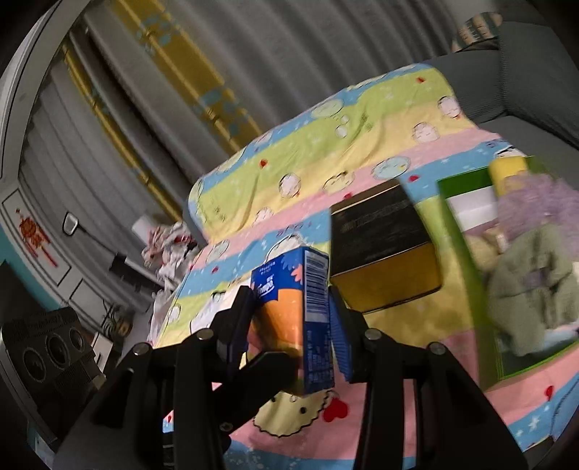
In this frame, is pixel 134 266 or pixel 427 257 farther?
pixel 134 266

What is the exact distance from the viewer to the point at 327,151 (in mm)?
605

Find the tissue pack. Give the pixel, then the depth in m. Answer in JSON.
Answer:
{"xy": [293, 318], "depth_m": 0.093}

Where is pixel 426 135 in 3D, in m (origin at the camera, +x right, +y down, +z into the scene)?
(0.375, -0.282, 0.486)

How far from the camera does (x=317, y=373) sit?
85 millimetres

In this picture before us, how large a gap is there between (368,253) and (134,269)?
1.525m

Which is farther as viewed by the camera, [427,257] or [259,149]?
[259,149]

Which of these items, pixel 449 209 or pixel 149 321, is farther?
pixel 149 321

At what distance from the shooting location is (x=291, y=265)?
10.7cm

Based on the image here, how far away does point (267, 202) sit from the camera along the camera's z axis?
708 mm

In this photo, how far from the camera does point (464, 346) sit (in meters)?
0.156

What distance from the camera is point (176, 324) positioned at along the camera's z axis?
1.681 feet

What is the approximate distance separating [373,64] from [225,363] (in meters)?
1.180

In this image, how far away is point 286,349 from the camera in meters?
0.090

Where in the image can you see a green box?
(506, 260)

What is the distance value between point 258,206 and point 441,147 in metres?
0.575

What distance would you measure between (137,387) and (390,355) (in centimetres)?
8.4

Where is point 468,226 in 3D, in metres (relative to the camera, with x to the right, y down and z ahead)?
(0.262, -0.016, 0.251)

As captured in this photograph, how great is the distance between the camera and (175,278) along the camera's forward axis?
824 mm
